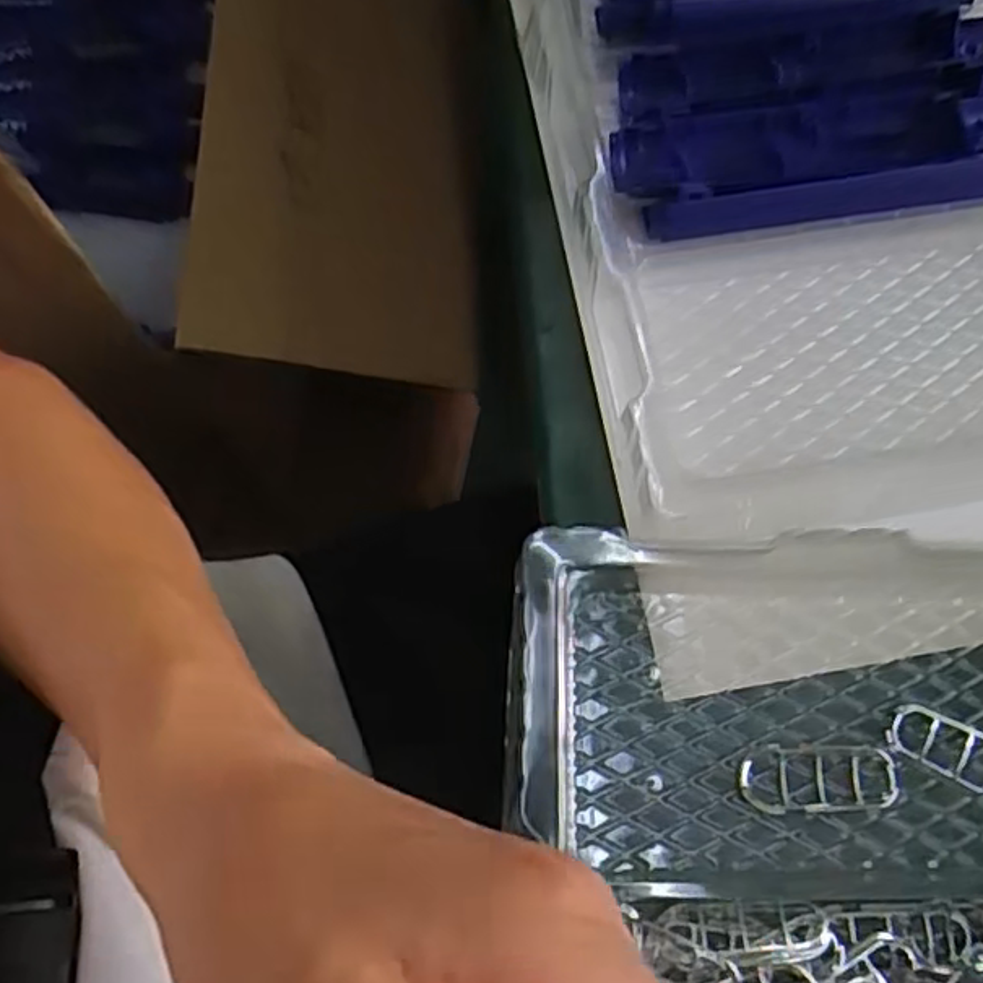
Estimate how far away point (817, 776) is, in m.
0.306
